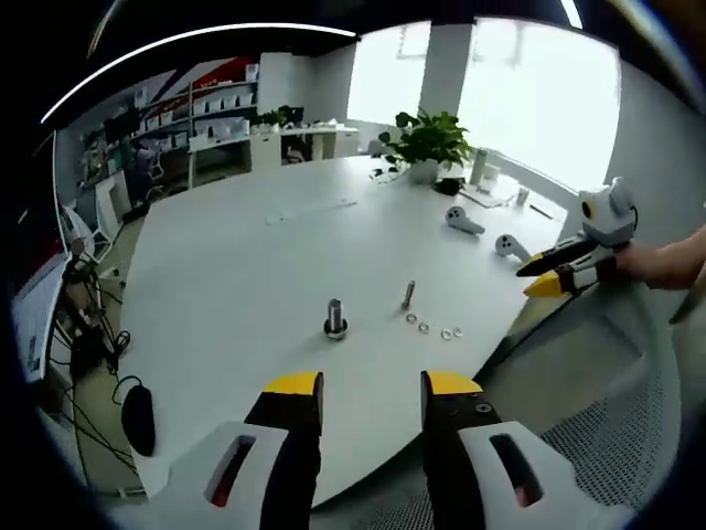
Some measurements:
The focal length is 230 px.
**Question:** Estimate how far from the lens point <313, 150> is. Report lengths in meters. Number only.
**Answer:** 3.260

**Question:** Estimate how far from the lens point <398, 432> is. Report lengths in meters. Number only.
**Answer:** 0.238

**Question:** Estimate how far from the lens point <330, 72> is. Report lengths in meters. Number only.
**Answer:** 3.439

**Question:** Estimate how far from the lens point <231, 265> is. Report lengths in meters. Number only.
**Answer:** 0.445

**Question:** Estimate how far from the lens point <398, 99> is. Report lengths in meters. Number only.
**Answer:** 2.832

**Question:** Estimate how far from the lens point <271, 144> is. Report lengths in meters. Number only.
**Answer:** 2.415

